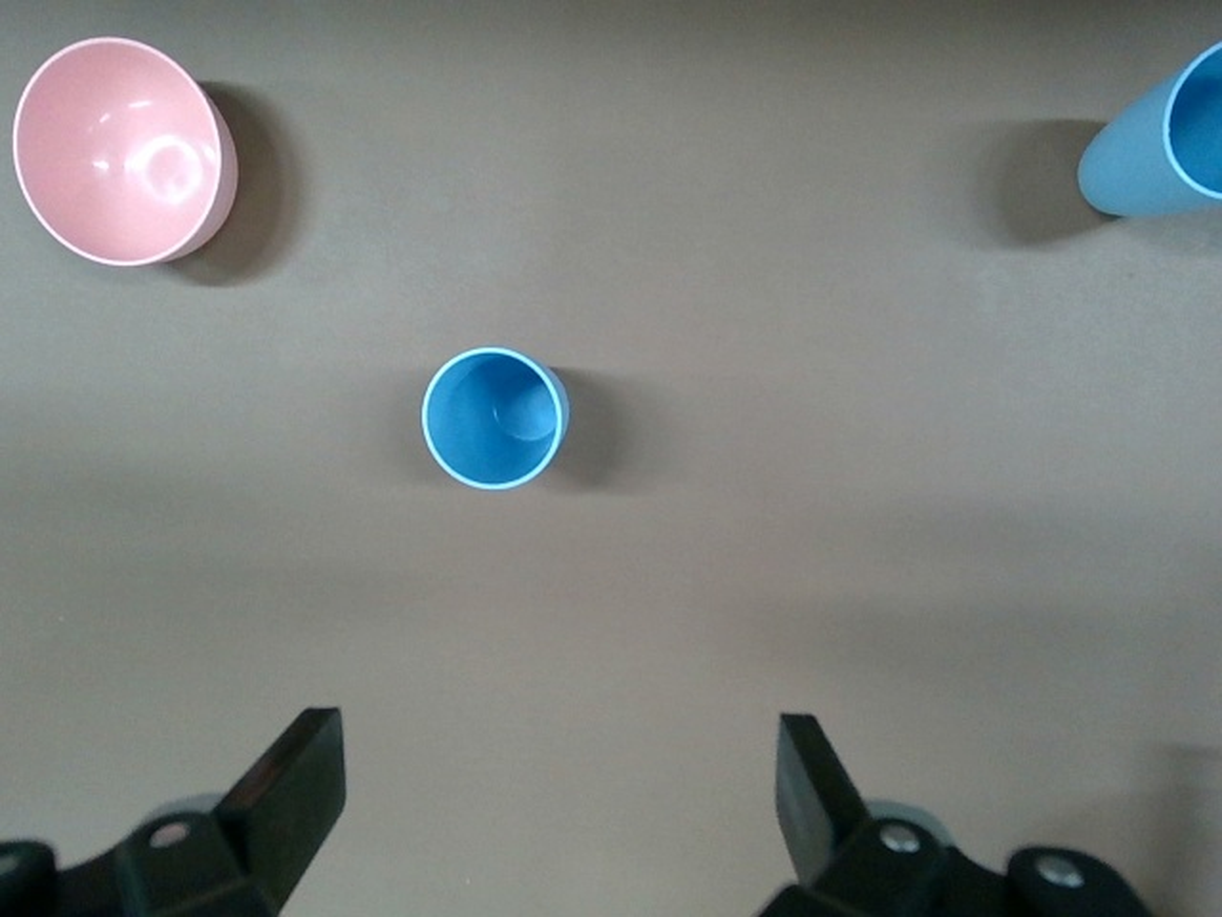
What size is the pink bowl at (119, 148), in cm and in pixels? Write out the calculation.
True size ~ 13.4 cm
Edge pixels: (47, 231), (196, 82)
Apparent size = sqrt((196 - 47)**2 + (231 - 82)**2) = 211 px
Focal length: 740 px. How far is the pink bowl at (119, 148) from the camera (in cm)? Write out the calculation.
Depth = focal length * true size / apparent size = 740 * 13.4 / 211 = 47.0 cm
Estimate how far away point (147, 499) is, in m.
0.547
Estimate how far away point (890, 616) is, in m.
0.515
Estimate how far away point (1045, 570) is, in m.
0.502
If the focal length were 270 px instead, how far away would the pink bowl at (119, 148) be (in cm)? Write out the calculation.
Depth = focal length * true size / apparent size = 270 * 13.4 / 211 = 17.1 cm
